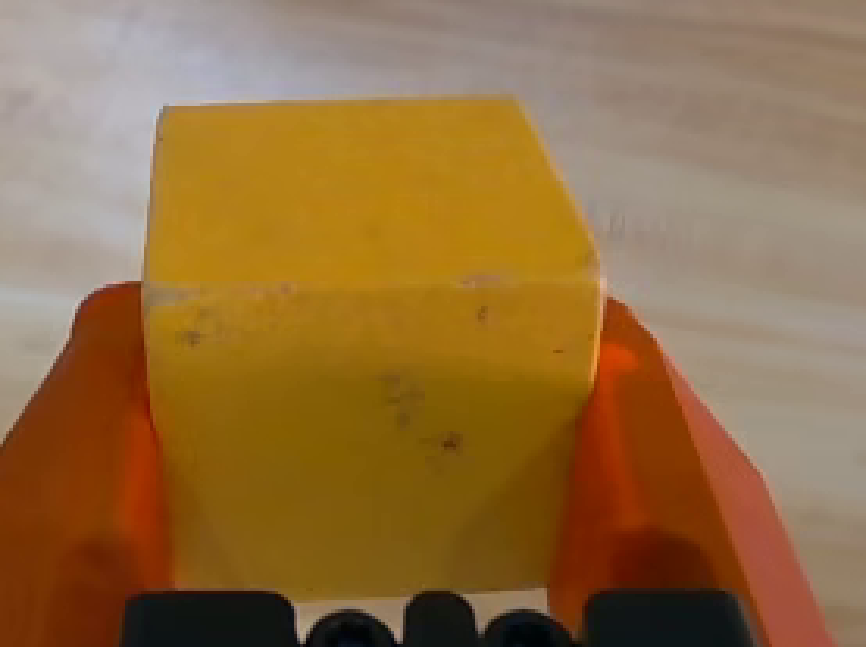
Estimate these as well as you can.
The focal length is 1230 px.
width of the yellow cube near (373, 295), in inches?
1.7 in
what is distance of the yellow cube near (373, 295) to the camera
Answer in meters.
0.117 m
